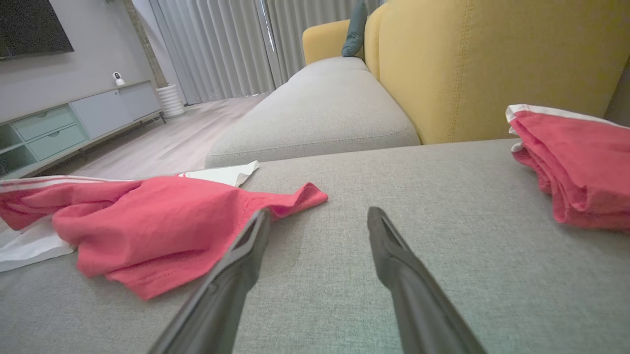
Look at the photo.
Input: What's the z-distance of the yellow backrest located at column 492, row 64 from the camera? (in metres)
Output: 0.397 metres
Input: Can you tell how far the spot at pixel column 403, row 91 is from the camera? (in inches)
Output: 29.8 inches
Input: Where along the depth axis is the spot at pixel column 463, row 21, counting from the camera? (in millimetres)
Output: 389 millimetres
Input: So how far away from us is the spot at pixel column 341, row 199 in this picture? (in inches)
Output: 10.2 inches
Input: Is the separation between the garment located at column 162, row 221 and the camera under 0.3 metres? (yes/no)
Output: yes
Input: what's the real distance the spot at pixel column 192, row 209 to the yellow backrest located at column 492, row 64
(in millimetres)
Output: 504 millimetres
